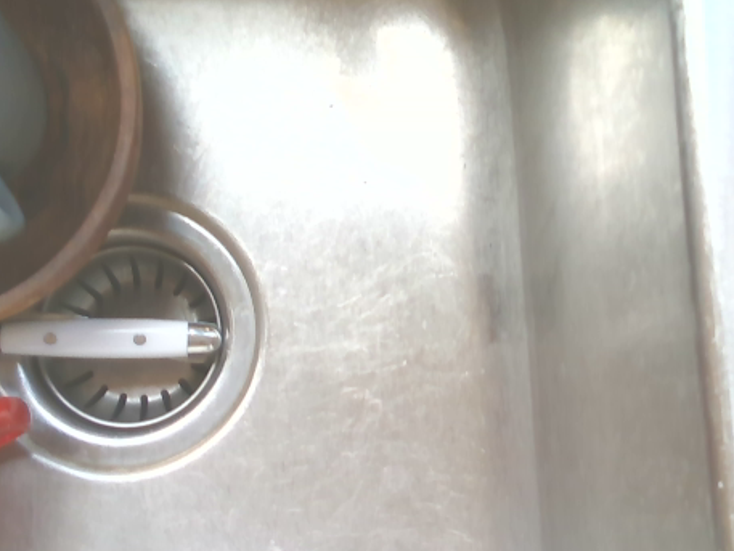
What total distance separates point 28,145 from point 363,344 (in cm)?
15.4

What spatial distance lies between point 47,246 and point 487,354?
183 millimetres

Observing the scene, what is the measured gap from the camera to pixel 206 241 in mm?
407

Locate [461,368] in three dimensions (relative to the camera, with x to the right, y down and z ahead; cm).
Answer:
(4.0, 3.9, 40.5)

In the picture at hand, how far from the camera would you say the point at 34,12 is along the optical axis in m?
0.387

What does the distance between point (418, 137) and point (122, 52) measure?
0.126 metres

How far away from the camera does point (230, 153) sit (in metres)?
0.412

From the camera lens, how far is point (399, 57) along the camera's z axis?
0.420 meters

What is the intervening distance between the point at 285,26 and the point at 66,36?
8.9 cm

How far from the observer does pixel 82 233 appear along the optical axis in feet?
1.191

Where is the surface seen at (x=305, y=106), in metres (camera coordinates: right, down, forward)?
(-0.026, -0.071, 0.415)

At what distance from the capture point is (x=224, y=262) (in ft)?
1.333

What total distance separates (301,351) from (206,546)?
89 mm

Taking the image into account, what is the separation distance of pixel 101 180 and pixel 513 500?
21.0 cm

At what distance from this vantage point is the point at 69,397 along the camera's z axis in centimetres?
40.6

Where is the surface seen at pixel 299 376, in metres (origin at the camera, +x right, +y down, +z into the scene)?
(-0.028, 0.042, 0.403)

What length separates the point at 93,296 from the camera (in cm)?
41.0

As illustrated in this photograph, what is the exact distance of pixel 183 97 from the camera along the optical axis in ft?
1.359
